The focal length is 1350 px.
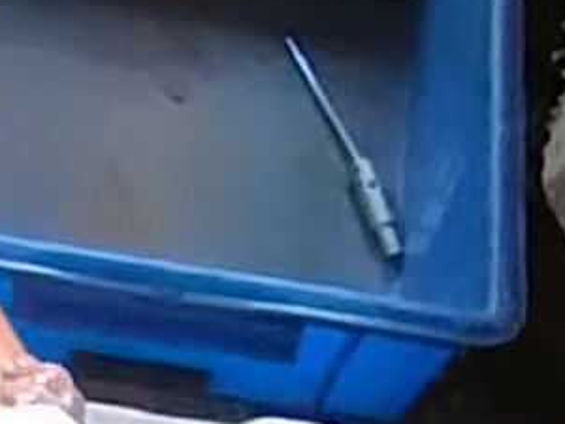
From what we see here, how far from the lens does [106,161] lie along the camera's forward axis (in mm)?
652

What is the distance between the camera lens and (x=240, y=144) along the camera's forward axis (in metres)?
0.657

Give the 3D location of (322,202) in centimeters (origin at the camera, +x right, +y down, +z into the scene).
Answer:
(1.9, -0.4, 65.5)

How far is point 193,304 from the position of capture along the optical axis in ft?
1.589

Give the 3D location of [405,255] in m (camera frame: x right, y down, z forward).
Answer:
(0.058, 0.021, 0.644)

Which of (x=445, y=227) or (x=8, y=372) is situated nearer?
(x=8, y=372)

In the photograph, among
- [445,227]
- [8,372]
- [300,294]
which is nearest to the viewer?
[8,372]

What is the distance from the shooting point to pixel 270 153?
25.80 inches

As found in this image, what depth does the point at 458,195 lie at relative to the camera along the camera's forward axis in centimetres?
64.9

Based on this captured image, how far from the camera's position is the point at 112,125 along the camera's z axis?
2.149 feet

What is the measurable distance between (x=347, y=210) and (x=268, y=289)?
17.3 centimetres

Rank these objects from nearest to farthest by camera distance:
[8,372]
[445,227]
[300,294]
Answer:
[8,372], [300,294], [445,227]

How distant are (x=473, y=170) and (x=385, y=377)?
0.145m

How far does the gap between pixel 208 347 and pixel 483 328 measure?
4.02 inches

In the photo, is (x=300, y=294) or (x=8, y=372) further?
(x=300, y=294)

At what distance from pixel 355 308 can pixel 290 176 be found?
0.176 meters

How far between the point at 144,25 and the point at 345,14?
4.33 inches

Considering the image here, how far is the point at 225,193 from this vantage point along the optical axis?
656 mm

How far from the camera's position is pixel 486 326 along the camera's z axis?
0.496 meters

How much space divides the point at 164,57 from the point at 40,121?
7.2 centimetres

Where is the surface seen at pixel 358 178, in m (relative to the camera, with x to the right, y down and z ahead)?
(0.036, -0.016, 0.648)

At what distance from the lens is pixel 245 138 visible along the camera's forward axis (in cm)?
65.8
